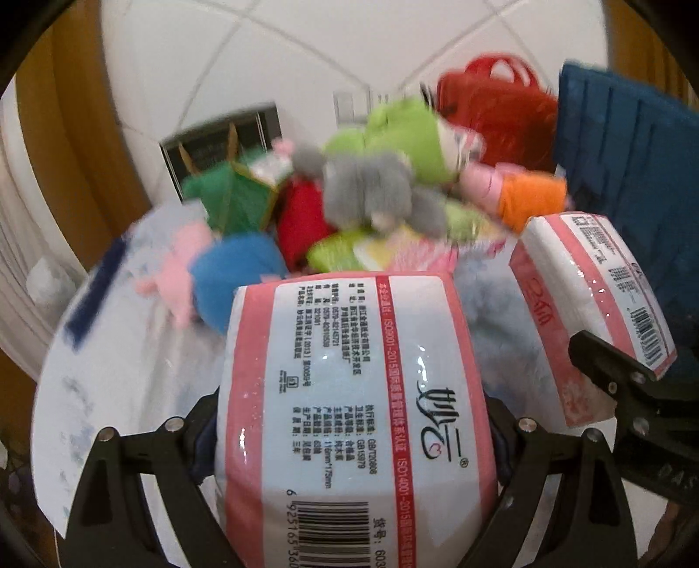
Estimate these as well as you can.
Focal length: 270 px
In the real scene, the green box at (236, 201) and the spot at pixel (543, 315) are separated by 27.0cm, point to point.
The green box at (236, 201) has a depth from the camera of 24.3cm.
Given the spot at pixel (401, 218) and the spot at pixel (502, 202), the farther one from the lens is the spot at pixel (502, 202).
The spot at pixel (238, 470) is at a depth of 6.0cm.
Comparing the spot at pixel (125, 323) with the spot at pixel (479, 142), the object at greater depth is the spot at pixel (479, 142).
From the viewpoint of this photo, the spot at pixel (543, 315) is 11.0cm away.
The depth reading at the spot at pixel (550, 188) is 26.5cm.
